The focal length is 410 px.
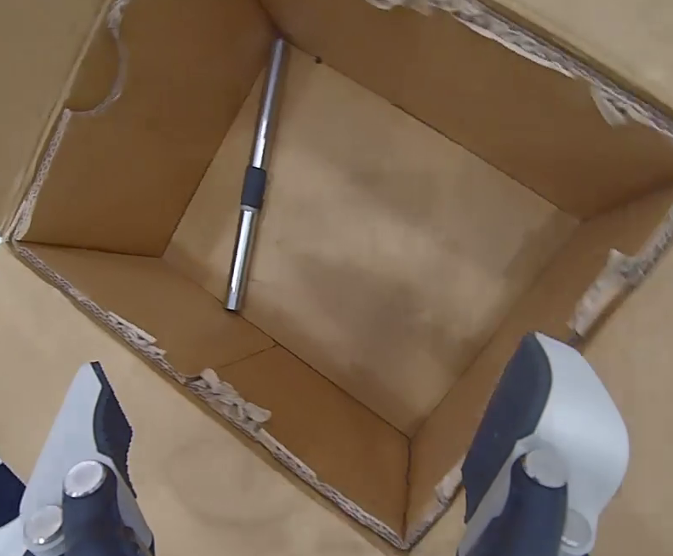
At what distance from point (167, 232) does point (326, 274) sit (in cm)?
15.6

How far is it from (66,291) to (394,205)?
0.246m

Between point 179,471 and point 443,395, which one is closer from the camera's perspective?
point 179,471

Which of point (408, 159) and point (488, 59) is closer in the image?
point (488, 59)

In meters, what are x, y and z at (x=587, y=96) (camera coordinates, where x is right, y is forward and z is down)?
(0.112, 0.193, -0.080)

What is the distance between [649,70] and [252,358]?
0.279m

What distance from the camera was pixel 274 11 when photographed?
324 millimetres

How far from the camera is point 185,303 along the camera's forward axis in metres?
0.326

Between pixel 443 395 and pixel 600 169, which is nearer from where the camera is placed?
pixel 600 169

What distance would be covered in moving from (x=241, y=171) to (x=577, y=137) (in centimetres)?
26.7

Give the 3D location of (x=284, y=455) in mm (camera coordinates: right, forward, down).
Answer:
(-30, 216, 99)

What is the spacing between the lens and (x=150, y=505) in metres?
0.220

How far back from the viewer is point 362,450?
0.274 metres

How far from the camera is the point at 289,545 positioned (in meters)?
0.206

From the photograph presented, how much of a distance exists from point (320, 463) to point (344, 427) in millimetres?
67

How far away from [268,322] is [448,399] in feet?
0.558

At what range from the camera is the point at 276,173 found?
14.65 inches

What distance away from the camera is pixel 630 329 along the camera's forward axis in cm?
18.1

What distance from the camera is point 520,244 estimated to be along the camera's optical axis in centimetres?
33.3

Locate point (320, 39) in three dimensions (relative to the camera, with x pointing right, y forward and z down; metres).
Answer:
(-0.014, 0.320, -0.174)

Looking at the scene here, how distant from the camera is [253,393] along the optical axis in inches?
10.10
